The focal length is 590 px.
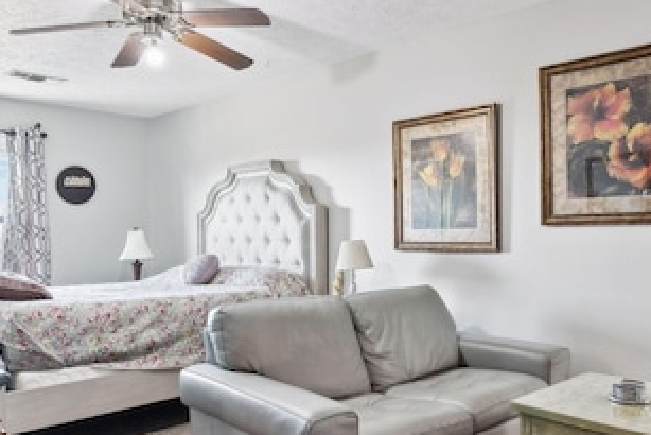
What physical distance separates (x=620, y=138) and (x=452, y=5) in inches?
45.7

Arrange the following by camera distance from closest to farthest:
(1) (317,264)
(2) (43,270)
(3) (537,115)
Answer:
(3) (537,115), (1) (317,264), (2) (43,270)

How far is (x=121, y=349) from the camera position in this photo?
3.54 metres

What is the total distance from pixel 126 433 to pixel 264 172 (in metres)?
2.25

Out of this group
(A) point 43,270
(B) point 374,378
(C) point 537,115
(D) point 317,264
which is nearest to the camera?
(B) point 374,378

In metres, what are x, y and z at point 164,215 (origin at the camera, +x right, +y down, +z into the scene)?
(-1.69, -0.01, 6.19)

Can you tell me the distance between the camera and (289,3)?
325cm

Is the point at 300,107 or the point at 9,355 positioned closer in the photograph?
the point at 9,355

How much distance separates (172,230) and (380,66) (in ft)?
9.87

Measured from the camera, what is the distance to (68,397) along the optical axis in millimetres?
3250

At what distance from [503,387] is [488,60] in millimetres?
1948

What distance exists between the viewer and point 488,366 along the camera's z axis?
117 inches

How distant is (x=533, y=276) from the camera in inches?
129

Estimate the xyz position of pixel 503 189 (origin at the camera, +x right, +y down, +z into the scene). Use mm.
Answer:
(1054, -157, 3443)

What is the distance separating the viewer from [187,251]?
589cm

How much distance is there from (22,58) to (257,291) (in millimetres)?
2305

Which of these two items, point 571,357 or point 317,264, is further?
point 317,264

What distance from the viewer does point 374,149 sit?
415 cm

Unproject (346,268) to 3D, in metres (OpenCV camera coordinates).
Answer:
(0.14, 0.33, 3.76)

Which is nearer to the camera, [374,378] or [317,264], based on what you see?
[374,378]

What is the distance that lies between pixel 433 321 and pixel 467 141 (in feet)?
3.81

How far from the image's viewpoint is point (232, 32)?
3.76 metres

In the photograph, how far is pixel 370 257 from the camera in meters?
3.95
